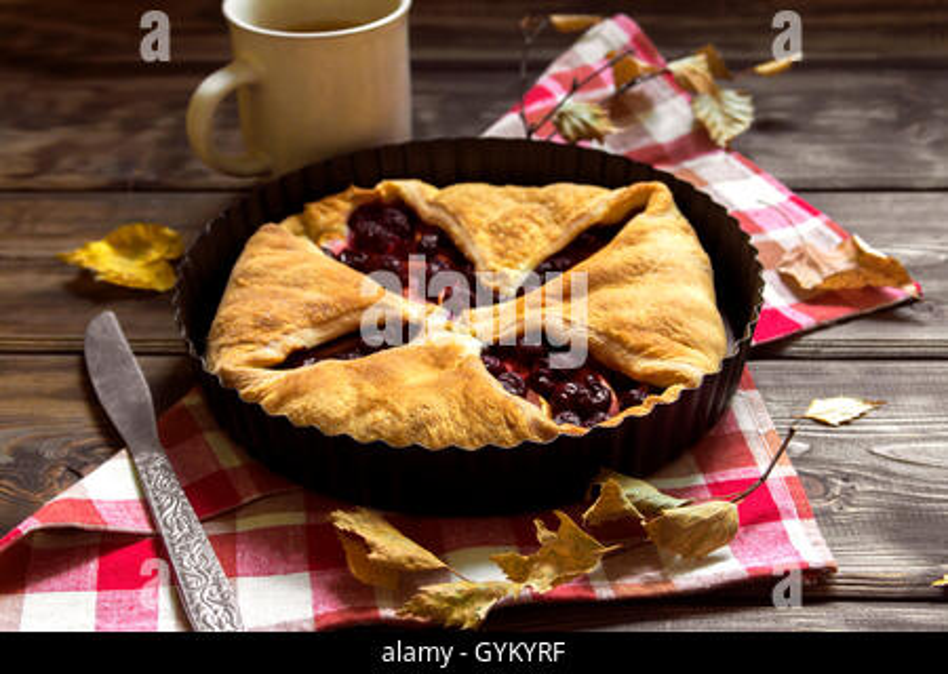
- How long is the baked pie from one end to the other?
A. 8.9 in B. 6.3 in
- A
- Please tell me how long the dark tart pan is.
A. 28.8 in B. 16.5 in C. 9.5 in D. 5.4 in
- C
